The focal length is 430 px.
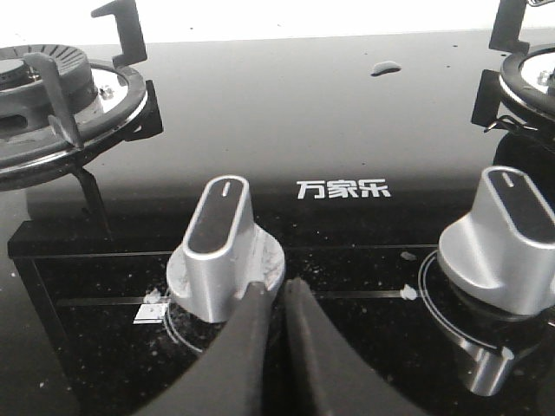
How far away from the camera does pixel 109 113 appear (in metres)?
0.286

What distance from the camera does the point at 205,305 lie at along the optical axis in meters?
0.141

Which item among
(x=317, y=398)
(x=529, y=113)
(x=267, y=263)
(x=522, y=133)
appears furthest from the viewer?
(x=529, y=113)

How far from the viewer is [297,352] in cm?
8.2

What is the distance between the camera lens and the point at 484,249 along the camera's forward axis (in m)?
0.146

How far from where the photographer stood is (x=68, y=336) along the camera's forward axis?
0.157 metres

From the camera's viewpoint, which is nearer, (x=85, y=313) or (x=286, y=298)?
(x=286, y=298)

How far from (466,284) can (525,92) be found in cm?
20.1

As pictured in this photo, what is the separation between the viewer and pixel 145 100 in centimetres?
32.0

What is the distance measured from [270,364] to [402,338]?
71 mm

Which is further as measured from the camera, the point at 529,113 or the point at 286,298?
the point at 529,113

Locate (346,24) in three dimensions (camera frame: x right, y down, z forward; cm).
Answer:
(8.4, -20.3, 52.6)

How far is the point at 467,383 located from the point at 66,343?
0.137m

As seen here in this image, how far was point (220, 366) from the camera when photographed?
69 millimetres

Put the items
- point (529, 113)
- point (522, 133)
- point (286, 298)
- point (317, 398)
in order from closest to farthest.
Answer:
point (317, 398) → point (286, 298) → point (522, 133) → point (529, 113)

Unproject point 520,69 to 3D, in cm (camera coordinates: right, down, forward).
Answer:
(18.4, -9.2, 32.7)

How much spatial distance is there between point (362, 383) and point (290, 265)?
117 mm

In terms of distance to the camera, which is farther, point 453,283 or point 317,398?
point 453,283

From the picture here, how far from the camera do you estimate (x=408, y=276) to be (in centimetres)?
17.2

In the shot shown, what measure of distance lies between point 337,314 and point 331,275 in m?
0.019

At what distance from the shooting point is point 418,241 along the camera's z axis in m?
0.188

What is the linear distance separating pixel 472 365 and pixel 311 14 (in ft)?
1.548

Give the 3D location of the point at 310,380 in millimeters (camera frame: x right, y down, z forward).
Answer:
(5, 30, 68)
